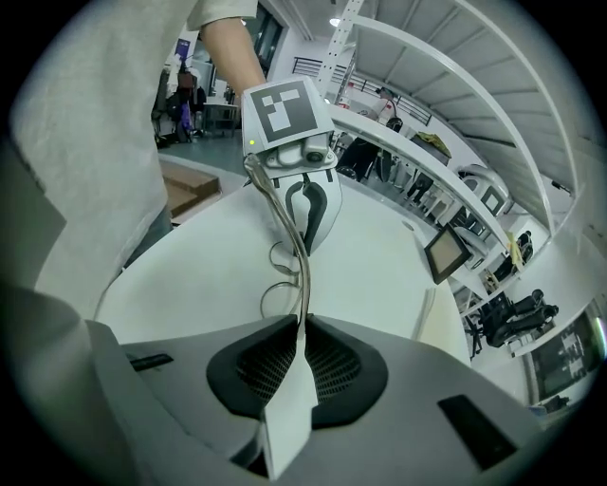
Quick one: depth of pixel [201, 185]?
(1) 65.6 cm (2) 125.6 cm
2

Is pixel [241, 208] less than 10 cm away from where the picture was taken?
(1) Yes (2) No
2

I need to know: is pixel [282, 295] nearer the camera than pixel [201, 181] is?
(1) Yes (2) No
1

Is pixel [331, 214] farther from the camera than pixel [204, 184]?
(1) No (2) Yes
1

